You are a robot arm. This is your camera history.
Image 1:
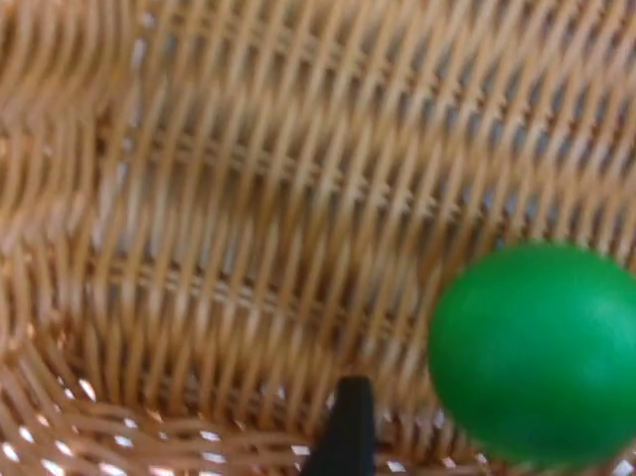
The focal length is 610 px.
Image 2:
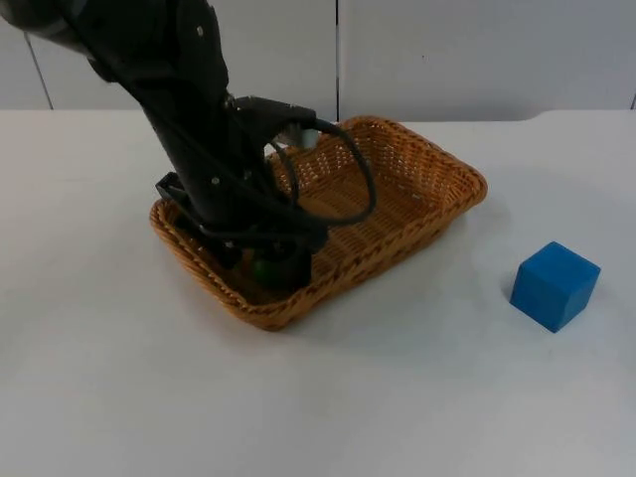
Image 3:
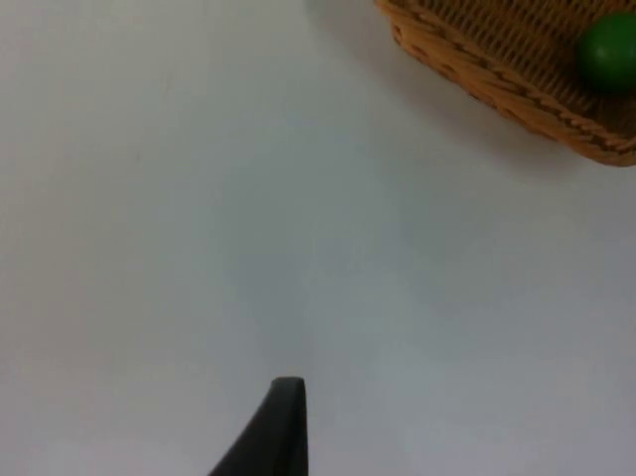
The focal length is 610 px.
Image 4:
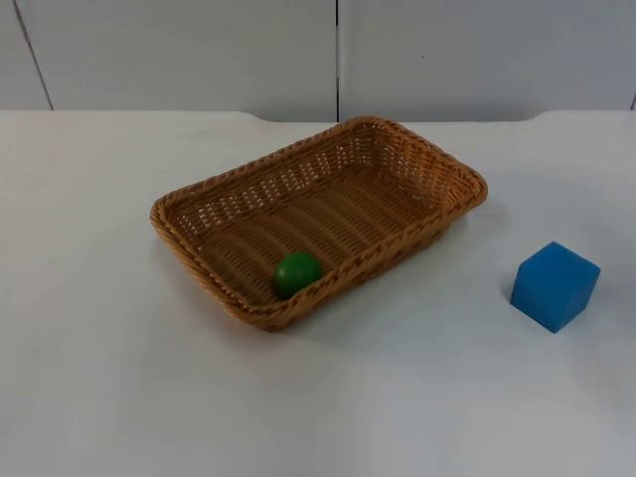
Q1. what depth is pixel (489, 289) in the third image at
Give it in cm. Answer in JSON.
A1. {"estimate_cm": 35.7}

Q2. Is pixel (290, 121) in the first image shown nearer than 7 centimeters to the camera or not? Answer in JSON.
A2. {"estimate": false}

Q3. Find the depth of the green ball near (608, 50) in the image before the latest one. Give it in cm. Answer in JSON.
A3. {"estimate_cm": 33.9}

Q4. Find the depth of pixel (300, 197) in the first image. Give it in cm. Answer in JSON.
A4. {"estimate_cm": 13.4}

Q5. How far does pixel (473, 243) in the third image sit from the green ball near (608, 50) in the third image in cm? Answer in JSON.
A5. {"estimate_cm": 12.8}

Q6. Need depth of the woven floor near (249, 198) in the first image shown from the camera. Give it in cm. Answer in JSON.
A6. {"estimate_cm": 13.4}

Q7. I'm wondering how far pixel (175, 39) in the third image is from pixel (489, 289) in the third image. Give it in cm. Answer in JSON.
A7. {"estimate_cm": 24.4}

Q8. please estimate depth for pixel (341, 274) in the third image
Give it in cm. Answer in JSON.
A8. {"estimate_cm": 35.3}

